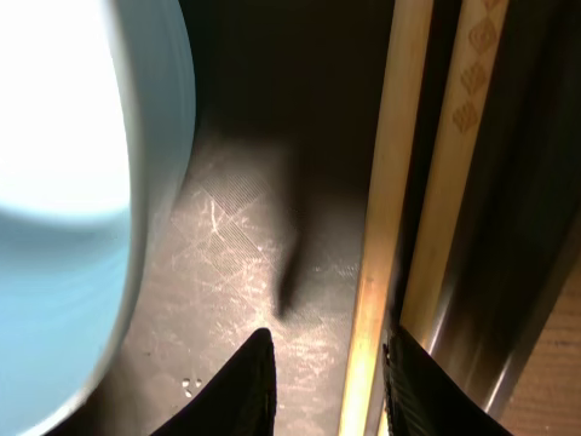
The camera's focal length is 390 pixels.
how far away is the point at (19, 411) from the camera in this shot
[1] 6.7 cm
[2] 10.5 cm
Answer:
1
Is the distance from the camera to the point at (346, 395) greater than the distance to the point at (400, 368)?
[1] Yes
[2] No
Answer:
1
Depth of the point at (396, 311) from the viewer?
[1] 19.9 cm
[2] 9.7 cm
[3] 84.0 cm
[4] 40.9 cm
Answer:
2
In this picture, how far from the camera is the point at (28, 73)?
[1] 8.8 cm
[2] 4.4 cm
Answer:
1
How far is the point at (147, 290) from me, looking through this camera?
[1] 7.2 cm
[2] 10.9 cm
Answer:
2
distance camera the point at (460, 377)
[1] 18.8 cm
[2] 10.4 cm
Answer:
2
